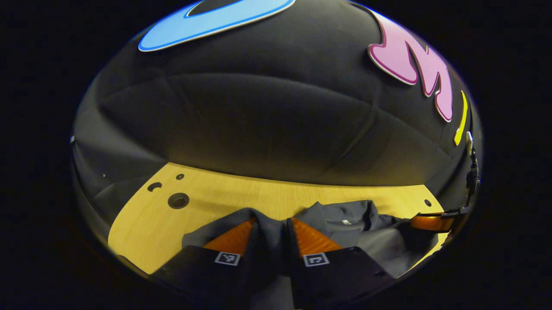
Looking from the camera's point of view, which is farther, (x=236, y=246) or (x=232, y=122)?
(x=232, y=122)

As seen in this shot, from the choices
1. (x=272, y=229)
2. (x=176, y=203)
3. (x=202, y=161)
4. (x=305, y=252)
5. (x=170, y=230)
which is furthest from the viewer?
(x=202, y=161)

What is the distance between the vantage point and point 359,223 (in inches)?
8.68

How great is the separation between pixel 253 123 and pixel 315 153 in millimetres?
125

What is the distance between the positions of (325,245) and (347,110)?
19.0 cm

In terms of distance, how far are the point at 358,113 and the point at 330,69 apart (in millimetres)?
86

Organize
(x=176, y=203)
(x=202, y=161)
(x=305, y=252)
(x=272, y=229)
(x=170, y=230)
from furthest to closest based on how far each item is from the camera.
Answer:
(x=202, y=161)
(x=176, y=203)
(x=170, y=230)
(x=272, y=229)
(x=305, y=252)

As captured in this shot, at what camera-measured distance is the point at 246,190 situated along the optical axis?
0.990ft

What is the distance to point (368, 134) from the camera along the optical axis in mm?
195

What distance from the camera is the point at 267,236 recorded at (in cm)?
11.8

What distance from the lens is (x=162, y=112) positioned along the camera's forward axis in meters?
0.181

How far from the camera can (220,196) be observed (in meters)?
0.271

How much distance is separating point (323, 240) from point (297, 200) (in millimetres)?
203

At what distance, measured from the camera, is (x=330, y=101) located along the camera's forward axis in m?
0.164

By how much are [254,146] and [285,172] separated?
10.0 centimetres

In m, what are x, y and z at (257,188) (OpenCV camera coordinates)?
(-0.042, 0.079, 0.309)

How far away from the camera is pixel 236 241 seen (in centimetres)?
8.8

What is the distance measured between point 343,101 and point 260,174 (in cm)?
23.7

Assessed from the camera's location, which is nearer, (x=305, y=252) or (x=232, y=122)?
(x=305, y=252)

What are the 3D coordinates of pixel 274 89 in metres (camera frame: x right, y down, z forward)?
(-0.002, -0.101, 0.158)

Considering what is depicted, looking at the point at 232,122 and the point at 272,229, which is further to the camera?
the point at 232,122

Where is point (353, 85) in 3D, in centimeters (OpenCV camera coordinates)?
(10.5, -11.1, 14.0)

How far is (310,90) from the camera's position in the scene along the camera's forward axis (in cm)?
15.5
